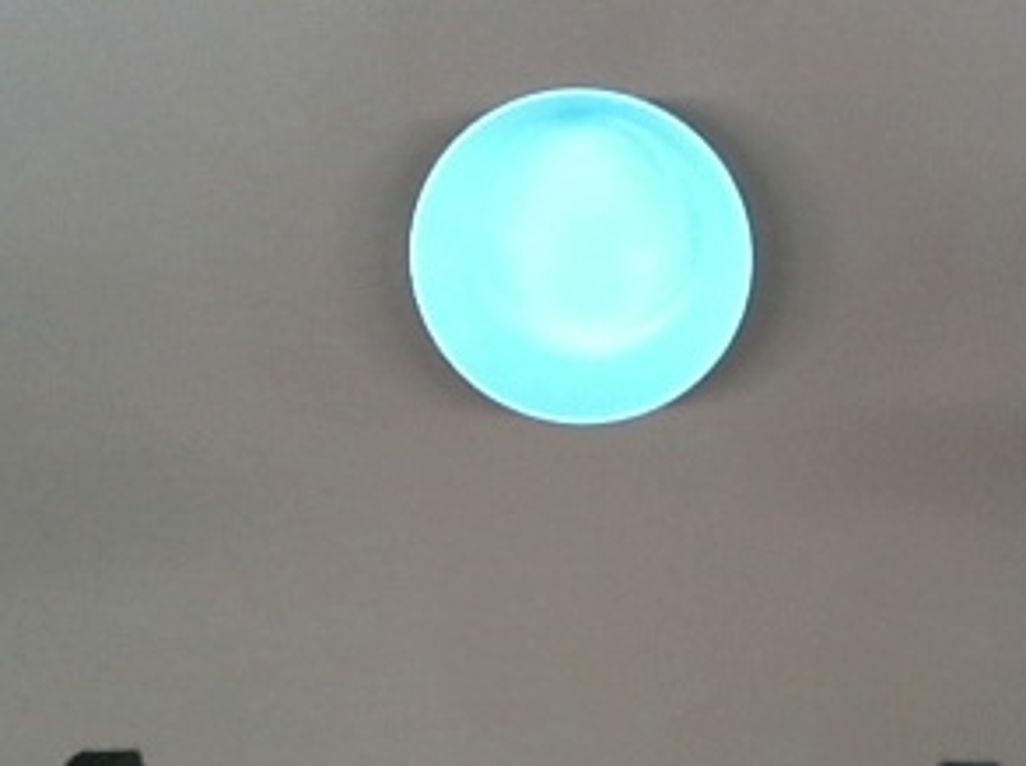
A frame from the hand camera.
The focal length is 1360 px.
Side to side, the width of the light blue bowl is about 123 millimetres.
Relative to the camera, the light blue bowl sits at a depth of 514 millimetres.
